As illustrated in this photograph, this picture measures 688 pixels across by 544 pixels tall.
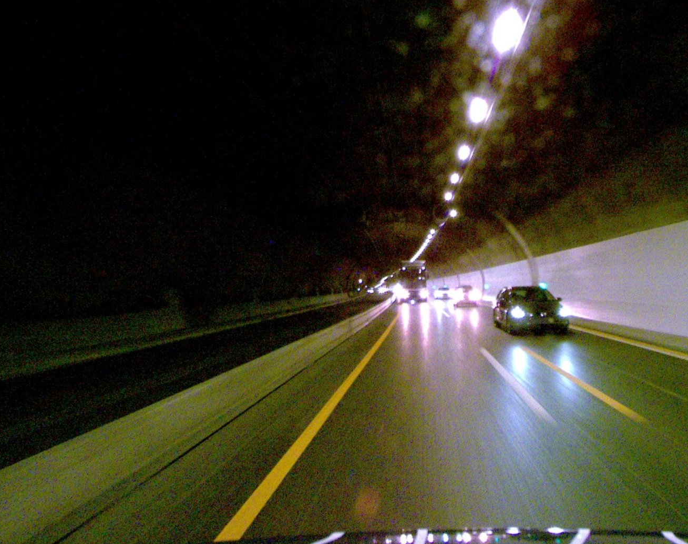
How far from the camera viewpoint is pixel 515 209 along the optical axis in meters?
23.8

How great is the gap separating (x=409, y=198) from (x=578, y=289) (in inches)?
706

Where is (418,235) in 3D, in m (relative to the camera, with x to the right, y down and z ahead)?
(9.99, -4.64, 60.53)

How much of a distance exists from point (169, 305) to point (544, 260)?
18329 mm

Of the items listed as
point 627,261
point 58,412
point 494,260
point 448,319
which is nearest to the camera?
point 58,412

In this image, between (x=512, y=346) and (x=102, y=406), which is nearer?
(x=102, y=406)

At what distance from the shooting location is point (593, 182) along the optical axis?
14266mm

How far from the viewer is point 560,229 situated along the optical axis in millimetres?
20139

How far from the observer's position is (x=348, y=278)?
7491cm

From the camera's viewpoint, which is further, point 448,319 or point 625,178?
point 448,319

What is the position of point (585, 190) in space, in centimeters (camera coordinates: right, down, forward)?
(832, -279, 1529)

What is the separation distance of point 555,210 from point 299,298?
24.9 metres

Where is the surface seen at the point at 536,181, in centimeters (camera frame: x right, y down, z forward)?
(786, -365, 1836)

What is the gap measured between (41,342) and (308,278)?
31.1 meters

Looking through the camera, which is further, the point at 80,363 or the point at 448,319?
the point at 448,319

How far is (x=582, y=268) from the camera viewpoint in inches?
756

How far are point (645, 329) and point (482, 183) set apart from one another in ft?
41.9

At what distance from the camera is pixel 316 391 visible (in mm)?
7944

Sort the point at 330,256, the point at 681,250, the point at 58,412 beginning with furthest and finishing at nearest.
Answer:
the point at 330,256, the point at 681,250, the point at 58,412

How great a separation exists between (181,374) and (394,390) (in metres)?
5.12

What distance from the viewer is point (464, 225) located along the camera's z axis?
3836cm

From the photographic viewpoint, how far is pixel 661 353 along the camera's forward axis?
9432mm

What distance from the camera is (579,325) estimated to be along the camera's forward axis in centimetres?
1561
